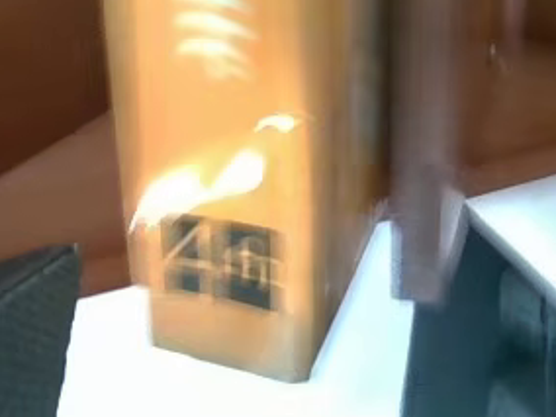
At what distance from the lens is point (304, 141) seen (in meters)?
0.090

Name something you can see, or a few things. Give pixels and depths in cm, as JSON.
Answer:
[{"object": "yellow-orange book", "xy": [214, 42], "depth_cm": 8.9}]

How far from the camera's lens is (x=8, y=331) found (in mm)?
80

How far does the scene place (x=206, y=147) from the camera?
0.089 meters

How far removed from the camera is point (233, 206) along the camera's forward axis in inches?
3.49

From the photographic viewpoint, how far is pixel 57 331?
94 millimetres

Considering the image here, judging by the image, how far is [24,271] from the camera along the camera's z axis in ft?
0.289

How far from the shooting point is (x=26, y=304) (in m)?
0.085

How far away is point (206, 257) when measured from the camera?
88 mm
